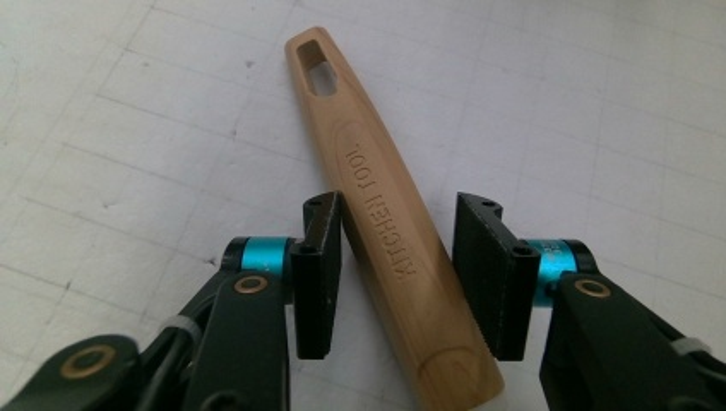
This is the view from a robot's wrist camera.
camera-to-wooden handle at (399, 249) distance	85 mm
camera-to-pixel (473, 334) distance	80 mm
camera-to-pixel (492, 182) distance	121 mm
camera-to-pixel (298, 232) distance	112 mm
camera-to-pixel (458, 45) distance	138 mm
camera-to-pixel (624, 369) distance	49 mm
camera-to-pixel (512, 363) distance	102 mm
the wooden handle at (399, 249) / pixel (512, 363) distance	50 mm
